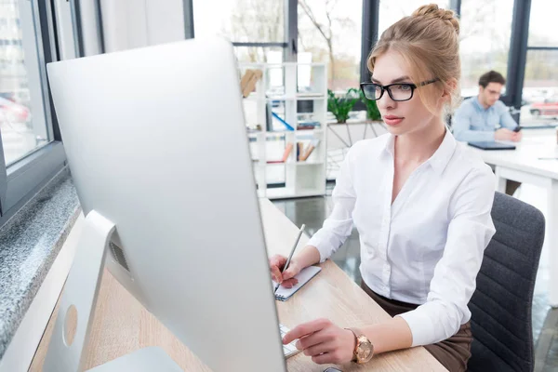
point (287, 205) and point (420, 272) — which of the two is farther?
point (287, 205)

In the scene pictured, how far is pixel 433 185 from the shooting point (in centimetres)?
115

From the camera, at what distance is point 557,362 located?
194cm

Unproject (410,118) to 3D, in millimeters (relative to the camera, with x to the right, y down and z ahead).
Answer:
(335, -172, 1175)

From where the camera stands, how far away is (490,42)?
557 cm

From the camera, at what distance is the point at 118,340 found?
85 centimetres

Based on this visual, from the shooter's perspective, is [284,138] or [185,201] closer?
[185,201]

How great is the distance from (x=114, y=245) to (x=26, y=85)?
1.38 meters

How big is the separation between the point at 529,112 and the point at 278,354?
6.44m

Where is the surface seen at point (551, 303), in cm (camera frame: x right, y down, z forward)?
(143, 62, 242)

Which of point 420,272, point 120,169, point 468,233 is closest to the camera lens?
point 120,169

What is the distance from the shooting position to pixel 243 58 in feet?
15.6

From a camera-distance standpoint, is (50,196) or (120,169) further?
(50,196)

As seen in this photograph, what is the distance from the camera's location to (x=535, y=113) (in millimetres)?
5918

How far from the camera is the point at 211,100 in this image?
379mm

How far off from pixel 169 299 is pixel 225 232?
21 cm

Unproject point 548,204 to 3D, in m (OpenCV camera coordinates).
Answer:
(1.42, 0.10, 2.43)

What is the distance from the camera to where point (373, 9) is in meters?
5.07

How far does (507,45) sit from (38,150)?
5.67 m

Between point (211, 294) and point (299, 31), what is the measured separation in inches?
190

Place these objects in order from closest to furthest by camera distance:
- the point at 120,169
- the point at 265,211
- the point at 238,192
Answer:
the point at 238,192
the point at 120,169
the point at 265,211

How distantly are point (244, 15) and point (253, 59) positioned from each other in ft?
1.48

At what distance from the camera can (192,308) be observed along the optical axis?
524 millimetres
